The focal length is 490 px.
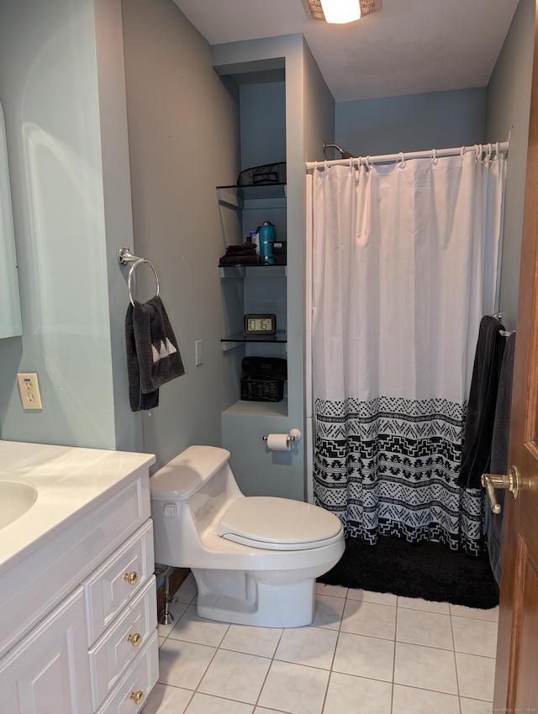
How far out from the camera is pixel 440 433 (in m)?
2.46

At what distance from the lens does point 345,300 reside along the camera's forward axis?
8.05ft

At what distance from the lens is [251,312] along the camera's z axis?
9.70 feet

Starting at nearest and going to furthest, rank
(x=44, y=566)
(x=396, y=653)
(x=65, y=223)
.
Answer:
(x=44, y=566)
(x=65, y=223)
(x=396, y=653)

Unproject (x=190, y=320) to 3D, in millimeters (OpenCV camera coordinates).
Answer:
(-359, -167, 2262)

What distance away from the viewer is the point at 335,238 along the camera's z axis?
2.43 metres

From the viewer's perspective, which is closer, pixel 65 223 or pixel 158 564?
pixel 65 223

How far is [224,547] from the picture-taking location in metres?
1.88

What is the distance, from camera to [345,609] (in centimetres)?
210

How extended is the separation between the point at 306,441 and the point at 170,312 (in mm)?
1001

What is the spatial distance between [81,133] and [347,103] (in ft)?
7.00

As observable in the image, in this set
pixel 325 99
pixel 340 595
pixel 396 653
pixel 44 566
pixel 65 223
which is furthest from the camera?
pixel 325 99

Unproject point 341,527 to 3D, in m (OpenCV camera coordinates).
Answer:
(0.28, 0.67, 1.94)

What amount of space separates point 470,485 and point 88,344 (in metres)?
1.65

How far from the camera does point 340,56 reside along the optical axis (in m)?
2.48

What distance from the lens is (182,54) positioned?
212 centimetres

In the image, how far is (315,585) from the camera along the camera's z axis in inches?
85.1

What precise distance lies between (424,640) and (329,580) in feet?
1.60

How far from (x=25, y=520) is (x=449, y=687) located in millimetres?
1508

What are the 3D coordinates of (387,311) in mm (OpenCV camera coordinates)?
(581, -224, 2418)

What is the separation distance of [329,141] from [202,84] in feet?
3.11

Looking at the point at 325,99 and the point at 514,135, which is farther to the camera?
the point at 325,99

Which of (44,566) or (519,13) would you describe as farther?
(519,13)
